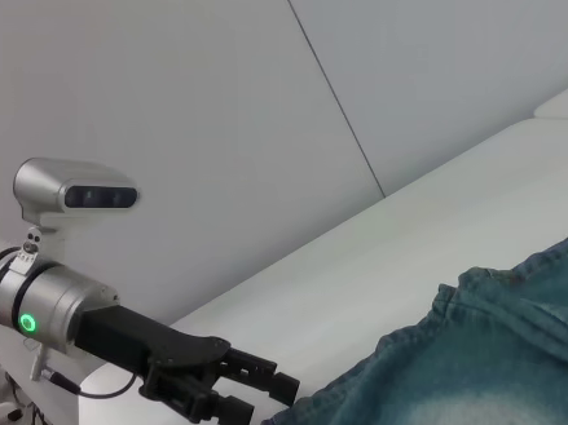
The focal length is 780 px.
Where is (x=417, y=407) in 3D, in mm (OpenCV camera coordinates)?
(84, 123, 489)

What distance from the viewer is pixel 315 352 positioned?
63.6 centimetres

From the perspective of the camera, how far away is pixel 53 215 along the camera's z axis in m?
0.55

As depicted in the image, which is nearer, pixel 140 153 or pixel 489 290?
pixel 489 290

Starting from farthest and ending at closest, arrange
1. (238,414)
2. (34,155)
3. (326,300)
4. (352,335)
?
(34,155) > (326,300) > (352,335) > (238,414)

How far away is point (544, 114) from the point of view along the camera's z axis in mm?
898

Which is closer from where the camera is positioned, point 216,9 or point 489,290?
point 489,290

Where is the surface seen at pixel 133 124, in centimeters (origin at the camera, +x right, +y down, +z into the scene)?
(-15.9, -9.4, 85.3)

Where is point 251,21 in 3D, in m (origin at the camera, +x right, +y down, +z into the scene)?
(-0.035, -0.208, 0.860)

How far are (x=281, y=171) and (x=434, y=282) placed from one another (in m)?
0.31

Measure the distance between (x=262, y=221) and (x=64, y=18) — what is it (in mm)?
299

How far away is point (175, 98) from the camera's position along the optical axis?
2.814 feet

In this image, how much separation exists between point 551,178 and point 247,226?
352mm

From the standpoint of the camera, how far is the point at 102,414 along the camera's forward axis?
0.74 meters

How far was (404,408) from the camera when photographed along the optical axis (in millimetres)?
495

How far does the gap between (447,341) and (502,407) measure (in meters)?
0.10

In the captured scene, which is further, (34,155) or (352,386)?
(34,155)

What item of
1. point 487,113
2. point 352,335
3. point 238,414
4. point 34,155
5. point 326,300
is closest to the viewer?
point 238,414

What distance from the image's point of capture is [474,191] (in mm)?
790

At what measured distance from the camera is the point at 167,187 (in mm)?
877

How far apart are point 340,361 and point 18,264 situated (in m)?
0.24

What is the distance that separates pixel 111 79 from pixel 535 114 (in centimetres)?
48.2

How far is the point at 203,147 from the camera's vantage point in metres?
0.88
